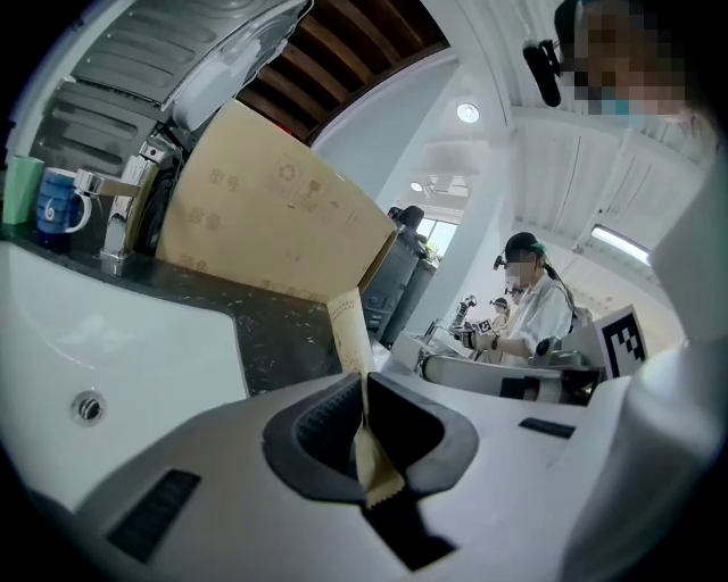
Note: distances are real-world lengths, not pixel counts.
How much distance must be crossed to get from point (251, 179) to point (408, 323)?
1.301 metres

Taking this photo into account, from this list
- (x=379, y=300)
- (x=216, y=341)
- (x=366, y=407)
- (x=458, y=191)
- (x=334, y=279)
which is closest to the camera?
(x=366, y=407)

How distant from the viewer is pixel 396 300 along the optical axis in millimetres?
1231

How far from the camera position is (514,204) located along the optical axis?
1.789 m

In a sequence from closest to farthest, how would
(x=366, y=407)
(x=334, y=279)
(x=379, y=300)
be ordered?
(x=366, y=407)
(x=334, y=279)
(x=379, y=300)

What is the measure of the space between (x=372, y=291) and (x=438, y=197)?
4.395m

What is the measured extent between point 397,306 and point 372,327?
14.02 inches

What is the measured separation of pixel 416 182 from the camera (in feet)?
13.694

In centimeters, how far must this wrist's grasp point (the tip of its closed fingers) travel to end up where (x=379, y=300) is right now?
97.4

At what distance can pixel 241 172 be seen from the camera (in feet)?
0.713

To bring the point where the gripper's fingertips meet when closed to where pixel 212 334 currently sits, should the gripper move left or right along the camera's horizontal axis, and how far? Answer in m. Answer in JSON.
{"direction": "left", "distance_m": 0.187}

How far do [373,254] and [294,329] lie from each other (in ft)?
1.101

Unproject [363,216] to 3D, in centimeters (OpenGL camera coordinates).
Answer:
(-0.3, 18.8, -41.2)

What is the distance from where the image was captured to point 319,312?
38.0cm

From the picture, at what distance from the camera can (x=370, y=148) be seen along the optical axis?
80.6cm

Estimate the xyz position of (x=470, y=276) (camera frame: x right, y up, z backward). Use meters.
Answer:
(0.776, 0.103, -1.144)

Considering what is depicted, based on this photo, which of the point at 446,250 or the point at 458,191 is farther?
the point at 458,191

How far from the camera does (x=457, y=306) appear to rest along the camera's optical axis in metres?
1.213

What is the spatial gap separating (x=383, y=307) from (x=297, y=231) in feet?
2.907

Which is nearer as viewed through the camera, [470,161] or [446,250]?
[446,250]

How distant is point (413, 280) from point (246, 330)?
1365 mm

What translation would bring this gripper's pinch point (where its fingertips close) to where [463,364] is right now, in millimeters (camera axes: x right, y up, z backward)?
(69, -4, -7)

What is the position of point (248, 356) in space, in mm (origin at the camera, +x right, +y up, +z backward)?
(-128, -73, -161)

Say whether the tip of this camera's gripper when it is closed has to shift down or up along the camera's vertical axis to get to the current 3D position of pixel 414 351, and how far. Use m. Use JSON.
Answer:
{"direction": "down", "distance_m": 0.220}

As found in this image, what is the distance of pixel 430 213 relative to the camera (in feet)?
14.138

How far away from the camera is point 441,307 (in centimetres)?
118.4

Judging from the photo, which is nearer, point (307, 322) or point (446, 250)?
point (307, 322)
